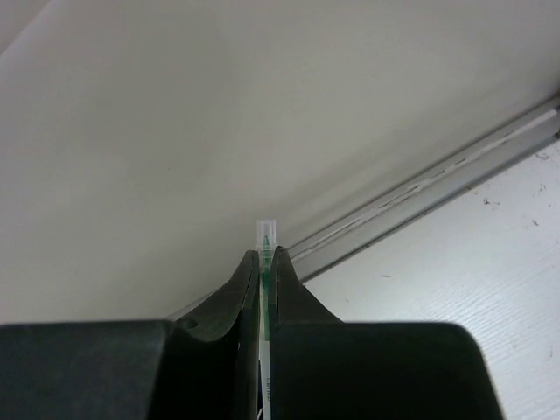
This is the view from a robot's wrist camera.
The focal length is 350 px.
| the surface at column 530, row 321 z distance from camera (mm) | 286 |
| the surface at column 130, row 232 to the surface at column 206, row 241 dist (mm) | 72 |
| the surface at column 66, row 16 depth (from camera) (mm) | 162 |
